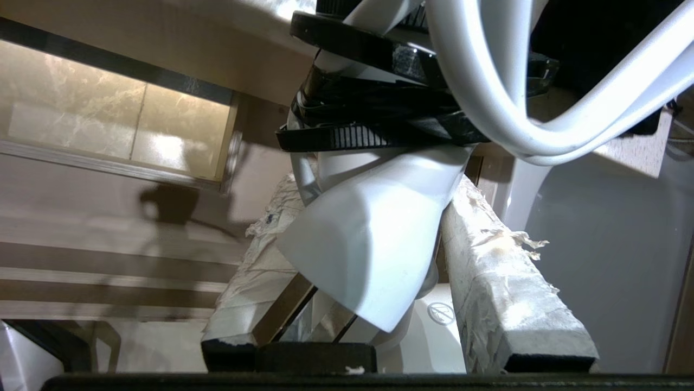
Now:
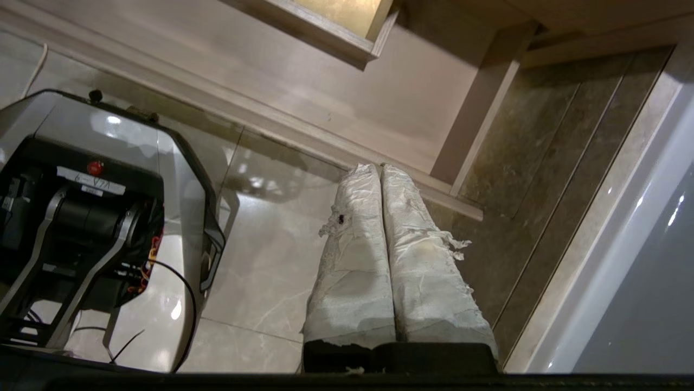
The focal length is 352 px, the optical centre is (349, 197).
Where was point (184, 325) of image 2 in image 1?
out of view
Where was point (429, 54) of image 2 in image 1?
[283, 163]
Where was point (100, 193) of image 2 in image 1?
out of view
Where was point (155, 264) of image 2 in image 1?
out of view
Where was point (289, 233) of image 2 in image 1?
[183, 351]
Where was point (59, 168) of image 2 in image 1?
out of view
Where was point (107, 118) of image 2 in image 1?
out of view
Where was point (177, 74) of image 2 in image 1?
out of view
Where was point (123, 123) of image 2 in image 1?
out of view
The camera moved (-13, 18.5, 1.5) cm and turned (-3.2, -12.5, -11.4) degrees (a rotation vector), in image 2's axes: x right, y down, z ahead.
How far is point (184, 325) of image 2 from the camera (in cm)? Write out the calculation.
In image 1: out of view, so can't triangulate
Depth by eye ≈ 81.4 cm
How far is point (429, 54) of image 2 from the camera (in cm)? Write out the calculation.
In image 1: (283, 163)
Lens distortion: small
Without the rotation = (283, 163) rotated by (3.2, 12.5, 11.4) degrees = (370, 139)
Shift in y = 139 - 54 = 85 px
Pixels from centre = 139 - 197 = -58 px
Depth = (focal length * move down - pixels from centre * move ahead) / shift = (352 * 18.5 - (-58) * 1.5) / 85 = (6512 - (-87)) / 85 = 6599 / 85 = 77.6 cm
